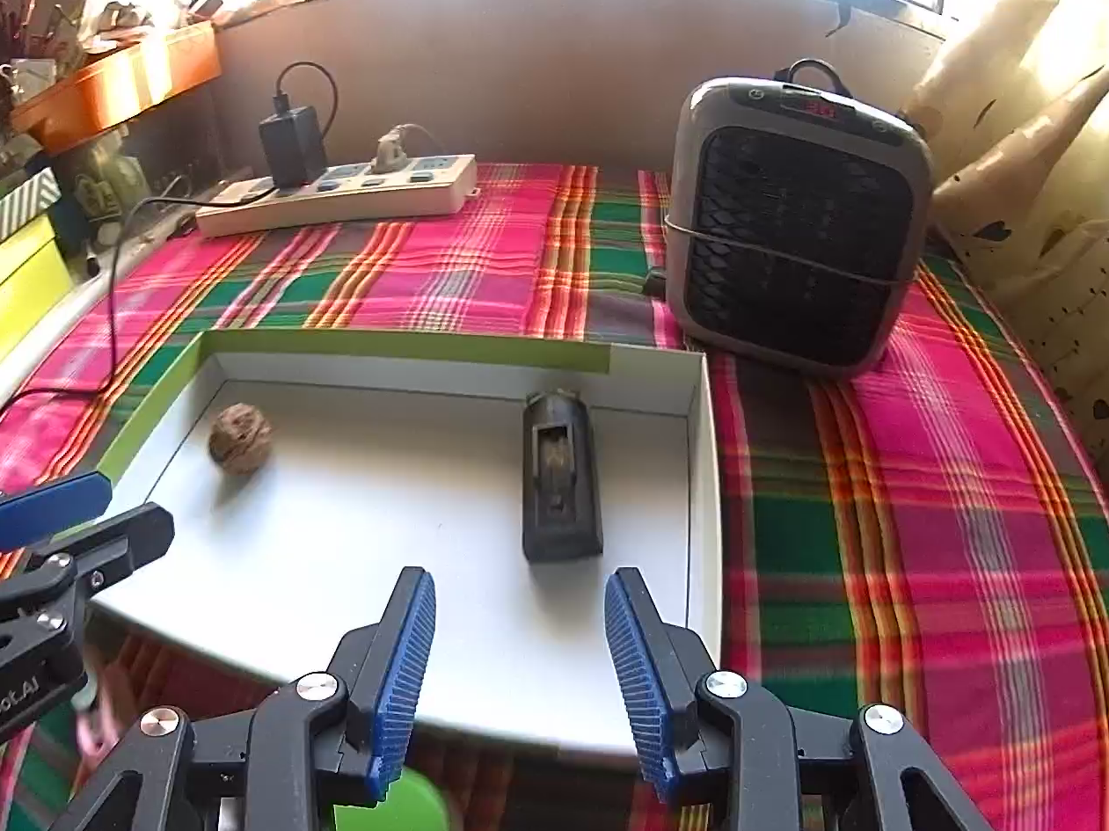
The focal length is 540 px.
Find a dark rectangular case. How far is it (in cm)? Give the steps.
Pixel: (561, 484)
Opposite edges: (522, 479), (596, 473)
Apparent span = √((596 − 522)² + (479 − 473)²) = 74 px
Actual span ≈ 2.5 cm
Distance from the camera = focal length × actual span ÷ apparent span = 540 × 2.5 ÷ 74 = 18.2 cm
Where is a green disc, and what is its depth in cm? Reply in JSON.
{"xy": [392, 829], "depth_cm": 10.3}
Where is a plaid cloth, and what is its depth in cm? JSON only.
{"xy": [915, 561], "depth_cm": 16.8}
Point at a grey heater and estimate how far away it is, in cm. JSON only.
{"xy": [797, 227], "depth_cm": 18.8}
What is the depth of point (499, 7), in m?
0.391
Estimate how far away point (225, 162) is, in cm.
54.4
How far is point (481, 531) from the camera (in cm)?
19.3
